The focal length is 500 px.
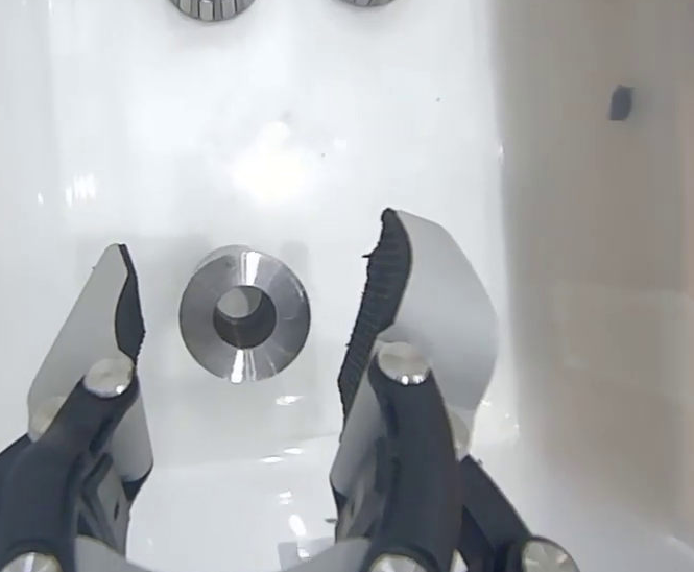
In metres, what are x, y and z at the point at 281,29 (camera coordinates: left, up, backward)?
(0.024, 0.095, -0.180)

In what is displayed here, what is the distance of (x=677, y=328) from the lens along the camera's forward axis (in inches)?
5.75

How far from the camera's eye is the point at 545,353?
198mm

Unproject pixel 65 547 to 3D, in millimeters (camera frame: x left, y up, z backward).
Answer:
(35, -34, -59)

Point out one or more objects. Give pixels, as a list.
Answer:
- ring (246,361)

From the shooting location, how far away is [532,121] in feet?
0.627

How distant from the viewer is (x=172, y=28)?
17.0cm

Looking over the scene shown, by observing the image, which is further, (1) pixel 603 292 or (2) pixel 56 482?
(1) pixel 603 292

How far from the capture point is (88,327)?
0.093m

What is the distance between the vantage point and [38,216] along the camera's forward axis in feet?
0.543

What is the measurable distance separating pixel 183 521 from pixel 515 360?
5.62 inches

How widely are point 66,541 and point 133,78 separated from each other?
160mm

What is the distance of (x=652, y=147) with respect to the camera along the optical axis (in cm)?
14.6

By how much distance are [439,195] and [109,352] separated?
0.145 meters

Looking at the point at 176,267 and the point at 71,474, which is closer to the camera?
the point at 71,474

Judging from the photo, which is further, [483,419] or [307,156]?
[483,419]

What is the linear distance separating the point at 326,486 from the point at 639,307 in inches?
4.91

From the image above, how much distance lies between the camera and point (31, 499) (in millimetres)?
63
